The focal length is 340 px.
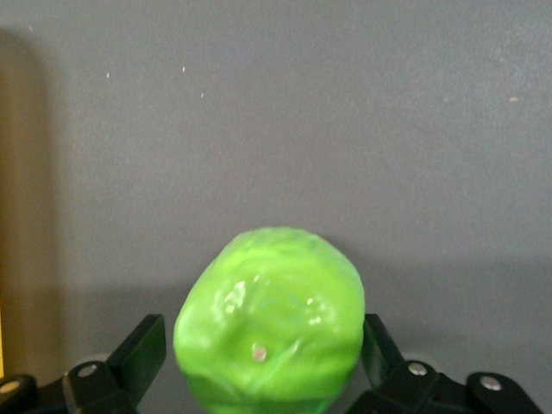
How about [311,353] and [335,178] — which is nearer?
[311,353]

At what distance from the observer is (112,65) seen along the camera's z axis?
182 millimetres

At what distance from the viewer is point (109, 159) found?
0.182 m

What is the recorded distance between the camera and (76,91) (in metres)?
0.184

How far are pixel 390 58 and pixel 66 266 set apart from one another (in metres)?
0.206

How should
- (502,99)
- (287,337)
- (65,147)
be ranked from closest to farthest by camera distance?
(287,337) < (502,99) < (65,147)

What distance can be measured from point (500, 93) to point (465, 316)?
0.365 feet

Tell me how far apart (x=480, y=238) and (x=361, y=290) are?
0.249 ft

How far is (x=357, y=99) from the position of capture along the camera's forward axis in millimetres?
170

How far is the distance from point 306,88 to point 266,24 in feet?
0.132

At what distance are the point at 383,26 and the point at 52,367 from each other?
25.6 centimetres

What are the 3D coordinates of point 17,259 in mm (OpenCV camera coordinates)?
(-147, 29, 186)

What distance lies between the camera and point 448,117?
165mm

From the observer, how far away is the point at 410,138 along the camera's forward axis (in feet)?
0.548

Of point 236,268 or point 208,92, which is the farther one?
point 208,92

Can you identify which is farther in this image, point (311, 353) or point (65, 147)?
point (65, 147)

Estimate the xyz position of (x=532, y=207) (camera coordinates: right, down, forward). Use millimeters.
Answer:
(124, 0, 161)

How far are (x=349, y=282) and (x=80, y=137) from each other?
16.3 cm

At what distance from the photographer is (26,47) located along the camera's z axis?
0.615 feet

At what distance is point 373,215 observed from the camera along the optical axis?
0.554 feet

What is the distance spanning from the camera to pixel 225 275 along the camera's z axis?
123mm

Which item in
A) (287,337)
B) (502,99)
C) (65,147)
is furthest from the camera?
(65,147)

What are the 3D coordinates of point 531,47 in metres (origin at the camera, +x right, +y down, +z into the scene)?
(0.124, -0.079, 0.162)
